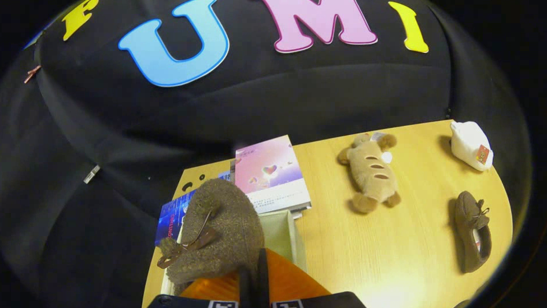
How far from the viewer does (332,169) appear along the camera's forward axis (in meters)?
0.52

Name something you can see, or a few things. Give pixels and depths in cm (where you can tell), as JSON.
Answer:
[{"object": "white toy", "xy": [471, 145]}, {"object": "brown plush toy", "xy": [370, 171], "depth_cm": 39.4}, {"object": "single brown shoe", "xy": [472, 230]}, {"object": "light wooden table", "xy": [402, 248], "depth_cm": 28.0}, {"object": "open pale storage box", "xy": [280, 230]}, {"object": "black cloth wall", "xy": [240, 103], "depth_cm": 59.0}]

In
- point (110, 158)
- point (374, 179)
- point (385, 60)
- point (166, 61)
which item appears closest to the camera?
point (374, 179)

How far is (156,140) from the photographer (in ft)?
2.22

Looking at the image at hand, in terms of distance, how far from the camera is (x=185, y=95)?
1.802 ft

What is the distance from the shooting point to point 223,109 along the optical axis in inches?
23.61

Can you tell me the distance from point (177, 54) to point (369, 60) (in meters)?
0.61

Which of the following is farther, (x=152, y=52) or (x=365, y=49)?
(x=365, y=49)

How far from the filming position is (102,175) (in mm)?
653

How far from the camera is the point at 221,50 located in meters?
0.46

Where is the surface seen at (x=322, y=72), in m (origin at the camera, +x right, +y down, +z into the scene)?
(0.158, -0.301, 0.540)

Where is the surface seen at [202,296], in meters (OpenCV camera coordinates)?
(-0.035, 0.082, 0.064)

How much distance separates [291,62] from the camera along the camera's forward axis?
513mm

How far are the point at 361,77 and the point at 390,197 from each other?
1.490 ft

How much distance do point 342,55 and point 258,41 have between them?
0.859ft

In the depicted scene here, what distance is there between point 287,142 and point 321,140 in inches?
7.38

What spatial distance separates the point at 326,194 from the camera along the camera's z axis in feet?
1.50

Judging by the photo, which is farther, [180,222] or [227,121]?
[227,121]
